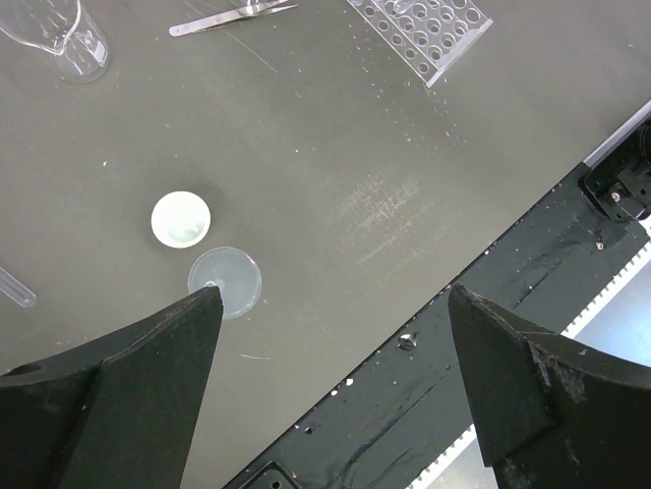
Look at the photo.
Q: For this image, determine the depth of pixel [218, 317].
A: roughly 15cm
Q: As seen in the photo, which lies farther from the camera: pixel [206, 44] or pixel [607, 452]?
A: pixel [206, 44]
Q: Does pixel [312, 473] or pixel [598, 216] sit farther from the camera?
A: pixel [598, 216]
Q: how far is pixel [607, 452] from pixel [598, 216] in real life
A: roughly 44cm
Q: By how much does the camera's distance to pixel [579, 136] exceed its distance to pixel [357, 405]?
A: roughly 6cm
